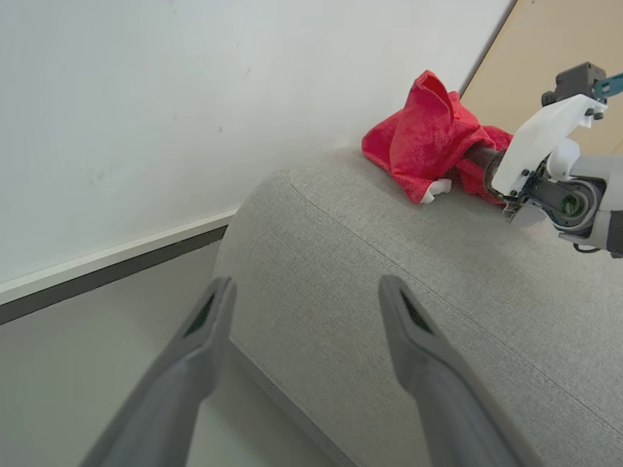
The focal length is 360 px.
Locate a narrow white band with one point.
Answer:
(439, 188)

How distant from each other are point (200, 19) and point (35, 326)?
479 millimetres

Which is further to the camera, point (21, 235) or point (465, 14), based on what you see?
point (465, 14)

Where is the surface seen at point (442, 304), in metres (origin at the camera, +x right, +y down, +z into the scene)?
(0.119, 0.064, 0.322)

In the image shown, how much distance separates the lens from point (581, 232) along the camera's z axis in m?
0.325

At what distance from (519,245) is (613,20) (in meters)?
1.181

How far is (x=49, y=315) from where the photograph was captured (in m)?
0.500

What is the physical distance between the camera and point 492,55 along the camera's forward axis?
1.317 m

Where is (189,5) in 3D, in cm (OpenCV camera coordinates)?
(-14.8, -27.8, 44.0)

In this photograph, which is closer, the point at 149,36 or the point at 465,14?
the point at 149,36

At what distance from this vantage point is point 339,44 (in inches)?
28.47

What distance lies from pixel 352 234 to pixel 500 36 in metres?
1.321

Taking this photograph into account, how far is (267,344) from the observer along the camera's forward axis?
41.7cm

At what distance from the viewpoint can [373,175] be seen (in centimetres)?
42.2

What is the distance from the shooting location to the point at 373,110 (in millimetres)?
1019

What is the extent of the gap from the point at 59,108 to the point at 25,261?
0.211m

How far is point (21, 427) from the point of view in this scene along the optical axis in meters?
0.377

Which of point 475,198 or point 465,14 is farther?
point 465,14
